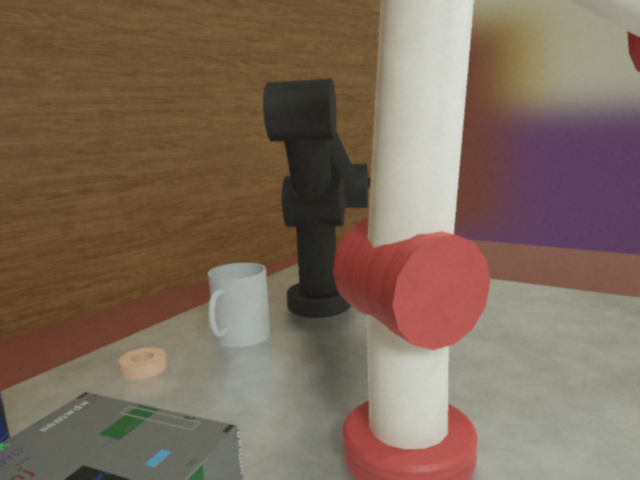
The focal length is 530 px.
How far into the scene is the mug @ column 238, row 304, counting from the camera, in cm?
~82 cm.
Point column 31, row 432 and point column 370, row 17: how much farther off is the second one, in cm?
~457 cm.
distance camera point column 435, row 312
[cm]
~46 cm.
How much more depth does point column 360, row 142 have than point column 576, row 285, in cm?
~157 cm.
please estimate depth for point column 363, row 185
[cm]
~106 cm.
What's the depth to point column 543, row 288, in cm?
~103 cm.
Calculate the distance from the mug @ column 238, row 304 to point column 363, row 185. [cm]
~38 cm.
